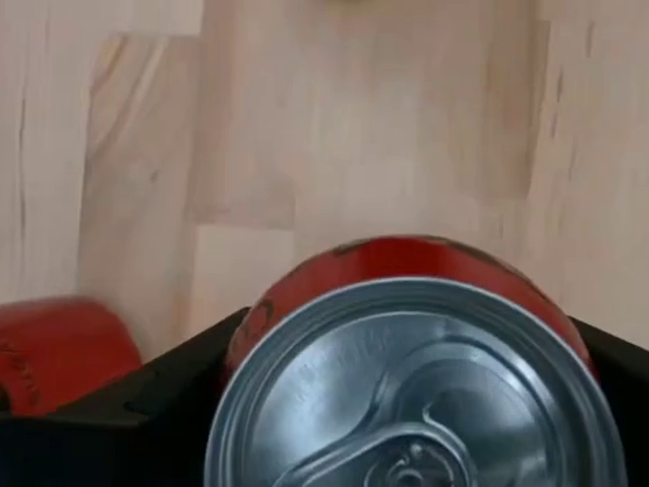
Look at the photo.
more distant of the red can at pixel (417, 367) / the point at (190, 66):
point at (190, 66)
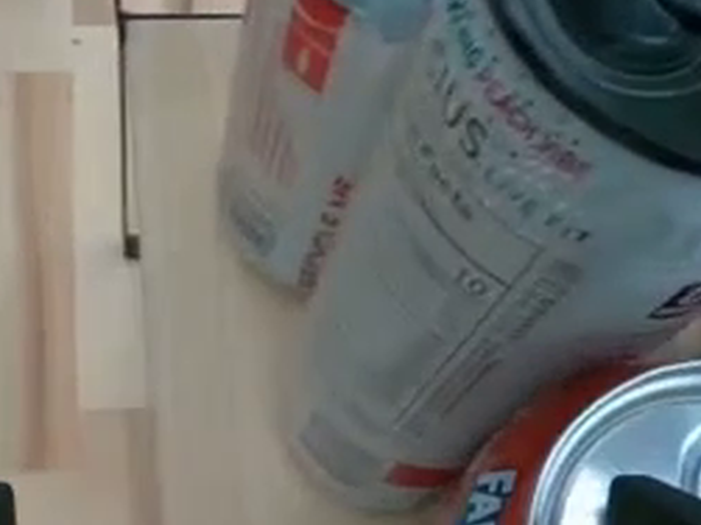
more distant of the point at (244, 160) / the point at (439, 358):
point at (244, 160)
